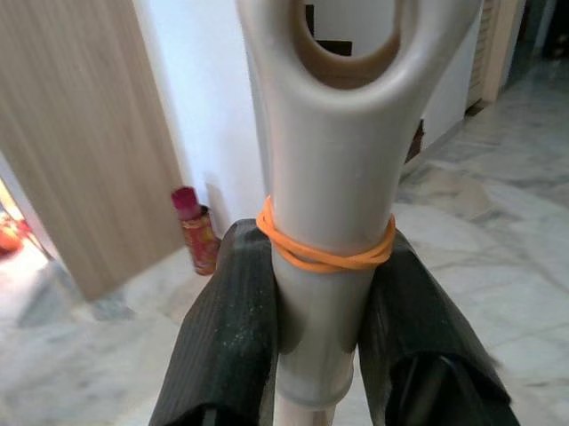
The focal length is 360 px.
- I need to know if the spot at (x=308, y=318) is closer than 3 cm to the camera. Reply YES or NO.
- NO
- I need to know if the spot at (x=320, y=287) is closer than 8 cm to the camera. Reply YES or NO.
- YES
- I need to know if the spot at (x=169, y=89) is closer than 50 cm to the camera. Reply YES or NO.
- NO
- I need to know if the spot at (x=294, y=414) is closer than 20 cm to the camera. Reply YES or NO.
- YES
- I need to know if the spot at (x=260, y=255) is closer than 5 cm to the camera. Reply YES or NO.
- NO
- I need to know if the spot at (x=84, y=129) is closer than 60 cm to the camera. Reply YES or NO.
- NO
